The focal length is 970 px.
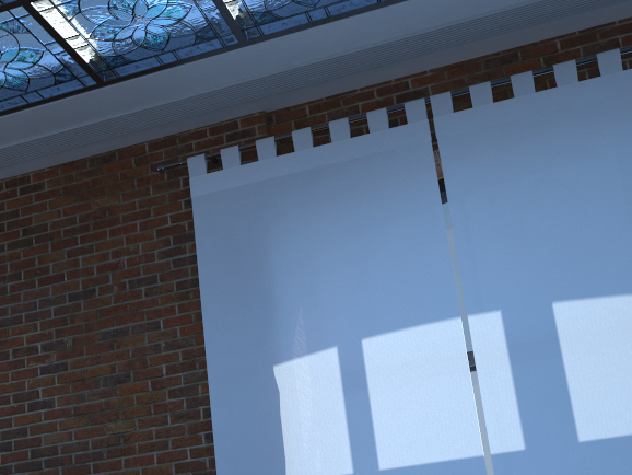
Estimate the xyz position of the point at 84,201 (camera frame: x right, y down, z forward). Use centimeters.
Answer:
(-134, -21, 558)

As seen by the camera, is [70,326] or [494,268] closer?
[494,268]

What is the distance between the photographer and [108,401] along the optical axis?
5.12 meters

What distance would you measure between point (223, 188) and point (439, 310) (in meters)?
1.36

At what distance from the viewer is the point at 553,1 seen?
16.0 feet

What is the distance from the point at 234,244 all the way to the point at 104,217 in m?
0.87

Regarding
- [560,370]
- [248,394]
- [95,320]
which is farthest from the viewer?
[95,320]

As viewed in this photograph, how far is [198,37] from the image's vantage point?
188 inches

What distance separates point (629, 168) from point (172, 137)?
2431 millimetres

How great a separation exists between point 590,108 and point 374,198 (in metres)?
1.11

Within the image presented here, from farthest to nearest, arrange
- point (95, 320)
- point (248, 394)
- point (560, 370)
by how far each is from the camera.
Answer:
point (95, 320)
point (248, 394)
point (560, 370)

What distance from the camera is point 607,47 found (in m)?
5.10

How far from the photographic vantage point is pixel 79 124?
17.4 feet

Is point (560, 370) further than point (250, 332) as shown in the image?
No

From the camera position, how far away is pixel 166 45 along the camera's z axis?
4779 millimetres

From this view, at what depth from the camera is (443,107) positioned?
5.10 meters

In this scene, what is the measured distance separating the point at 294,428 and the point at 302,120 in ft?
5.61

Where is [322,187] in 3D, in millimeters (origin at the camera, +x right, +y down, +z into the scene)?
(28, -255, 5131)

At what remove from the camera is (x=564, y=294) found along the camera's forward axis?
15.2 ft

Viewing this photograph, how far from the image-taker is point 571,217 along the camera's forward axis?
187 inches

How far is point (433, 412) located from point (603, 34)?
2086mm

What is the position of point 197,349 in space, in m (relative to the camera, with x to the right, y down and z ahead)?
(-0.63, 0.59, 5.09)

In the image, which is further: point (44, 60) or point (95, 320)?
point (95, 320)
